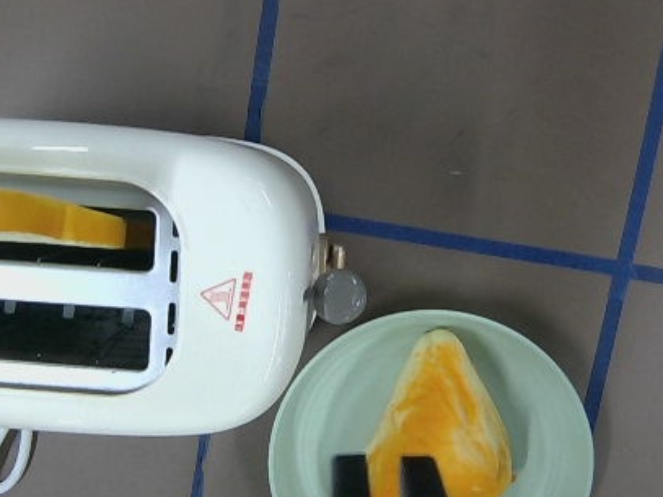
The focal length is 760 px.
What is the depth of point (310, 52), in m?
0.455
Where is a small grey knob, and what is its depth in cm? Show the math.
Pixel: (339, 294)
Edge pixels: (339, 269), (339, 323)
Span in the image = 323 - 269 = 54 px
Real span: about 2.4 cm
Depth = focal length * real span / span in the image = 760 * 2.4 / 54 = 33.8 cm
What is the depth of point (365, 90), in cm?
45.7
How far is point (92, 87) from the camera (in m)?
0.462
